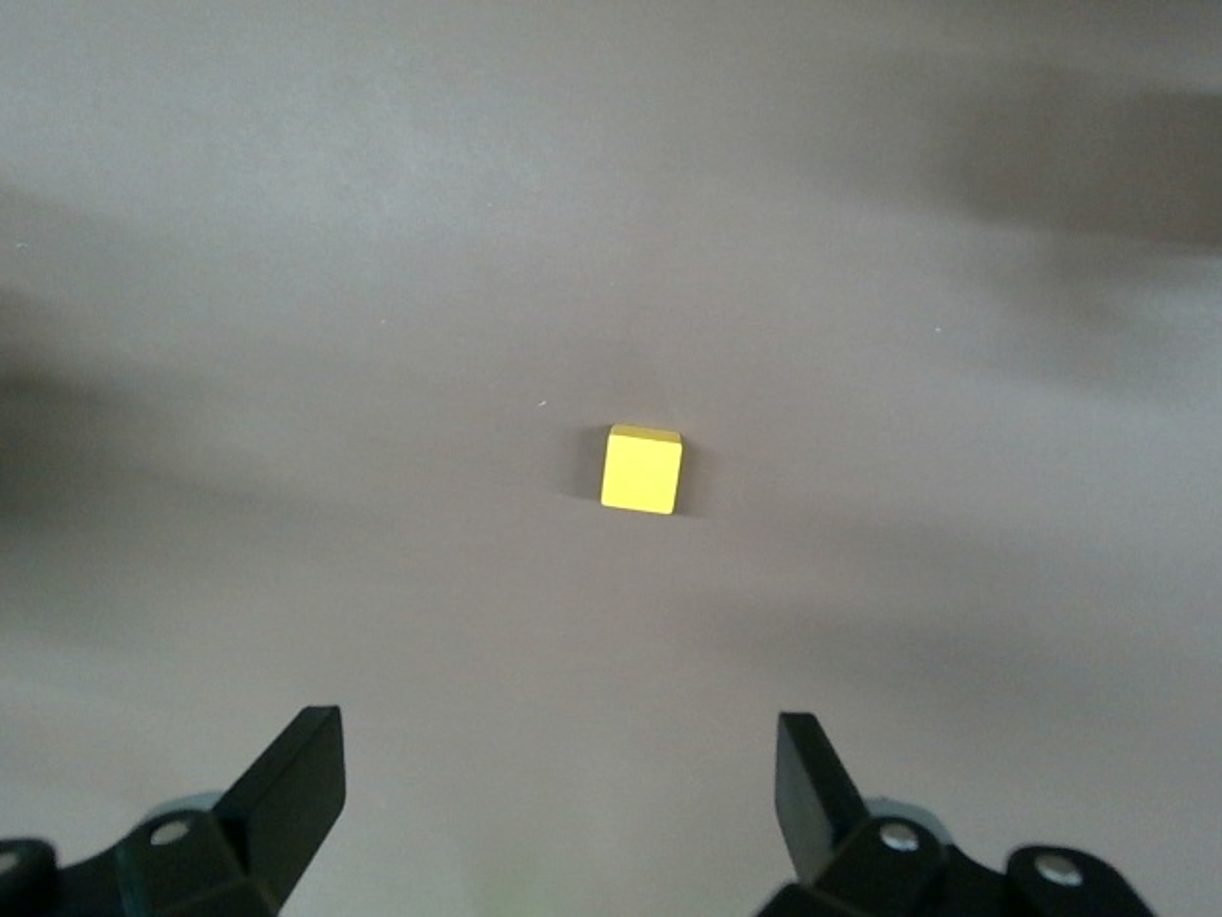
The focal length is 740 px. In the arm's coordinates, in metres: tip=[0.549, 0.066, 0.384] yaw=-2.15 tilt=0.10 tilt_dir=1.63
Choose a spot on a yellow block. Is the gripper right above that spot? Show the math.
Yellow block: pixel (642, 457)
Spot straight below the gripper: (634, 461)
Offset right in the picture ≈ 0.004 m
Offset up in the picture ≈ 0.003 m
Picture right, in the arm's axes = (cos(yaw), sin(yaw)) = (cos(-2.15), sin(-2.15)) = (-0.547, -0.837)
Picture up, in the arm's axes = (-sin(yaw), cos(yaw)) = (0.837, -0.547)
Move = offset right * picture right + offset up * picture up = 0.004 * (-0.547, -0.837) + 0.003 * (0.837, -0.547) = (0.000, -0.005) m
Goal = tip + move = (0.549, 0.066) + (0.000, -0.005) = (0.549, 0.061) m
Length of the move = sqrt(0.000^2 + (-0.005)^2) = 0.005 m
Lined up (within 0.02 m)? 0.005 < 0.02, so yes
